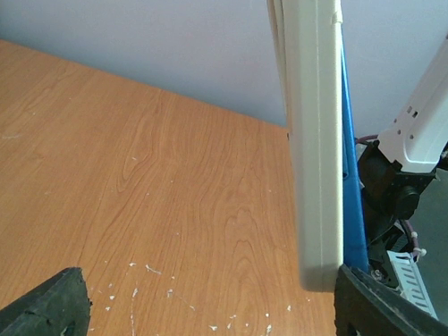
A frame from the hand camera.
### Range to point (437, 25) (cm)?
approx. 67 centimeters

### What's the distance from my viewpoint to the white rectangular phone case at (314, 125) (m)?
approx. 0.09 meters

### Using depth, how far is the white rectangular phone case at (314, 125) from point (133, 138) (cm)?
approx. 51 centimeters

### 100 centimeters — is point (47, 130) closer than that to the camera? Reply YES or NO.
YES

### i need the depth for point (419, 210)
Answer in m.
approx. 0.67 meters

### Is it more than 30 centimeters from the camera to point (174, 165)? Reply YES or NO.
YES

